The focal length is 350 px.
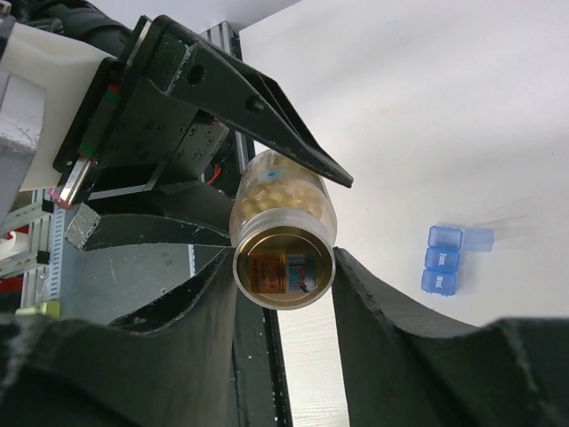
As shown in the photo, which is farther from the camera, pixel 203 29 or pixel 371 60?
pixel 203 29

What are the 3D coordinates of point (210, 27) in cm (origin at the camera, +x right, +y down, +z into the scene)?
(-17.0, -40.9, 74.7)

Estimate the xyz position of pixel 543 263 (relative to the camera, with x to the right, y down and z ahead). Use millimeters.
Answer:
(305, 57, 411)

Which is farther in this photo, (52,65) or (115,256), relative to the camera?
(115,256)

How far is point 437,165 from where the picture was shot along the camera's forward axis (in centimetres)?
49.1

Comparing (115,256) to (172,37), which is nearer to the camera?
(172,37)

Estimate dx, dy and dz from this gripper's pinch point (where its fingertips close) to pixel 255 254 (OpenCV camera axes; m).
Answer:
(-0.011, -0.002, -0.020)

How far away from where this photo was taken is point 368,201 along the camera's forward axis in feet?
1.70

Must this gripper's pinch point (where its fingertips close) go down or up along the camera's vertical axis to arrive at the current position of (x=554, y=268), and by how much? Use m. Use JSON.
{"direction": "down", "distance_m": 0.045}

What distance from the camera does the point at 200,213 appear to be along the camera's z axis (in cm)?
18.5

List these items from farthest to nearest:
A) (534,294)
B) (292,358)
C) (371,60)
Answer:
(371,60) > (292,358) > (534,294)

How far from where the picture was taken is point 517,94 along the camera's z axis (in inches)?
18.64

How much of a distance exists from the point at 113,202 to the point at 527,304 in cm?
45.5

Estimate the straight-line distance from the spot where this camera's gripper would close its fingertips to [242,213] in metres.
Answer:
0.03

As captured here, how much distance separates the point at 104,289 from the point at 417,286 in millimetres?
577

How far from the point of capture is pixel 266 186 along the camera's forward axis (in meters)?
0.16

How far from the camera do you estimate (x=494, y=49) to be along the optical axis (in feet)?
1.65

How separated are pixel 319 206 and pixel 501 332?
0.12 meters

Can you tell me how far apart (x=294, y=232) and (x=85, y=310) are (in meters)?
0.71

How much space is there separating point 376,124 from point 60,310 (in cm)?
71.5

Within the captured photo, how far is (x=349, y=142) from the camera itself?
1.821ft

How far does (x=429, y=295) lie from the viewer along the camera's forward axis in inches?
17.73

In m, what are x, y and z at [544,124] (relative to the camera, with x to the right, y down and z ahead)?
(0.336, -0.119, 0.451)

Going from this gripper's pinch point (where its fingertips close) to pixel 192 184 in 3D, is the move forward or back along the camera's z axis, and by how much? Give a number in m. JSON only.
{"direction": "forward", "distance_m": 0.063}

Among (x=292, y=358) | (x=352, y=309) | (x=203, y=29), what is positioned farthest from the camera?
(x=203, y=29)

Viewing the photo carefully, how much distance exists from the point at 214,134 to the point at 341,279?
126 millimetres

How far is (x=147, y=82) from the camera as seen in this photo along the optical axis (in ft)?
0.41
